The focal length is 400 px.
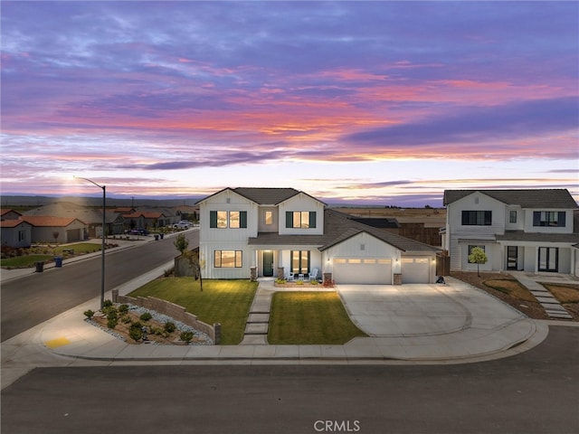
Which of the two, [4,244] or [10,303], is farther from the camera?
[4,244]

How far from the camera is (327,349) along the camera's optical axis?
17344 millimetres

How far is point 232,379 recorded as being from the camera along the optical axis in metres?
14.5

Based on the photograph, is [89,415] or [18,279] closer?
[89,415]

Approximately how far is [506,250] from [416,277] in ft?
34.4

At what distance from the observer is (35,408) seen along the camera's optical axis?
12391 millimetres

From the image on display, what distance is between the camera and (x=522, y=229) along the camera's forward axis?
36.5 m

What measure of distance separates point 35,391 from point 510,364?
17.5 metres

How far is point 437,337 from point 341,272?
1218cm

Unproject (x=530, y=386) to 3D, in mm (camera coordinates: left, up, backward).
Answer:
(-8404, -5913, -14047)

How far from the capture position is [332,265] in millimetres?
30609

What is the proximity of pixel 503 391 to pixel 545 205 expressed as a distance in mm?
27694

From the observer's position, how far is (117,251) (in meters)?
52.4

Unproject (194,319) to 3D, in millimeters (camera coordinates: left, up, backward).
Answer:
(4747, -5156, -20234)

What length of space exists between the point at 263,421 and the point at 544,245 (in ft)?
104

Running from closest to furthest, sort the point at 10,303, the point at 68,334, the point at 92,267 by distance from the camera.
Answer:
1. the point at 68,334
2. the point at 10,303
3. the point at 92,267

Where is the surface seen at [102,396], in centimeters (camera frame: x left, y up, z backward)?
(610, -587, -1316)

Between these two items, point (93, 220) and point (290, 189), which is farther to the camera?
point (93, 220)

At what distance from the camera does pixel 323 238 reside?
108ft

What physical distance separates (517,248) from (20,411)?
36878mm

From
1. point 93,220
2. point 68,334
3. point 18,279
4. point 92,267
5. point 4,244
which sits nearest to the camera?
point 68,334

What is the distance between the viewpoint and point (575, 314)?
2353 cm

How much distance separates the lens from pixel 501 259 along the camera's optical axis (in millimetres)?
35500
